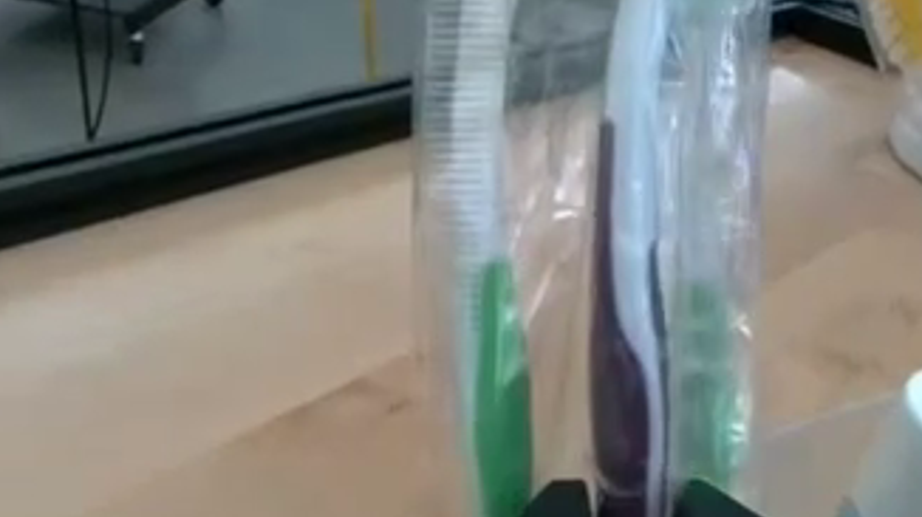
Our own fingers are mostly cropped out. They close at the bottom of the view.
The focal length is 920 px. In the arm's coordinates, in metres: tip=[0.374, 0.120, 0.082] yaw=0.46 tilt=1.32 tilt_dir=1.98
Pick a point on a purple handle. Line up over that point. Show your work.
Purple handle: pixel (620, 371)
Going straight down, the gripper lands at: (621, 510)
Gap right in the image ≈ -0.005 m
Gap up in the image ≈ 0.001 m
Image right, in the arm's axes = (cos(yaw), sin(yaw)) = (cos(0.46), sin(0.46)) = (0.896, 0.444)
Image up, in the arm's axes = (-sin(yaw), cos(yaw)) = (-0.444, 0.896)
Move = gap right × image right + gap up × image up = -0.005 × (0.896, 0.444) + 0.001 × (-0.444, 0.896) = (-0.005, -0.001) m
Goal = tip + move = (0.374, 0.120) + (-0.005, -0.001) = (0.369, 0.119) m
Distance to move = √((-0.005)² + (-0.001)²) = 0.005 m
Already lined up (within 0.02 m)? 0.005 < 0.02, so yes
